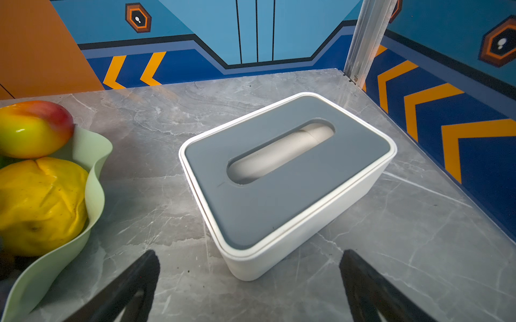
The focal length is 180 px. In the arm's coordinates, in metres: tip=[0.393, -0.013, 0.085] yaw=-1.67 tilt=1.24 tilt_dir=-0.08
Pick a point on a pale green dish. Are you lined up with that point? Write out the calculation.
Pale green dish: pixel (88, 149)
Spot straight below the gripper: (254, 289)
Gap right in the image ≈ -0.166 m
Gap up in the image ≈ 0.106 m
Image right, in the arm's axes = (cos(yaw), sin(yaw)) = (cos(-1.67), sin(-1.67)) = (-0.099, -0.995)
Image up, in the arm's axes = (-sin(yaw), cos(yaw)) = (0.995, -0.099)
Move = gap right * image right + gap up * image up = -0.166 * (-0.099, -0.995) + 0.106 * (0.995, -0.099) = (0.122, 0.155) m
Target = tip + move = (0.393, -0.013) + (0.122, 0.155) = (0.515, 0.142) m
Distance to move = sqrt(0.122^2 + 0.155^2) = 0.197 m
Lined up (within 0.02 m)? 0.197 >= 0.02, so no
